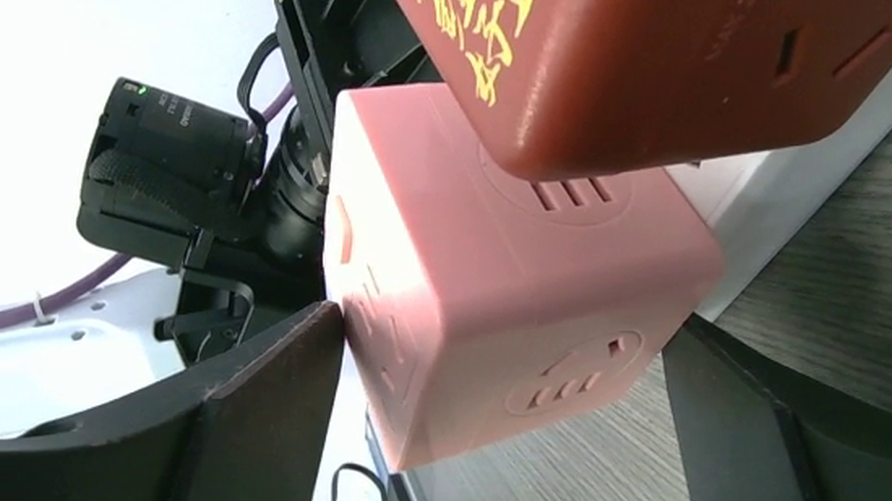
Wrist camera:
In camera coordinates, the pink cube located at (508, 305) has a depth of 10 centimetres.
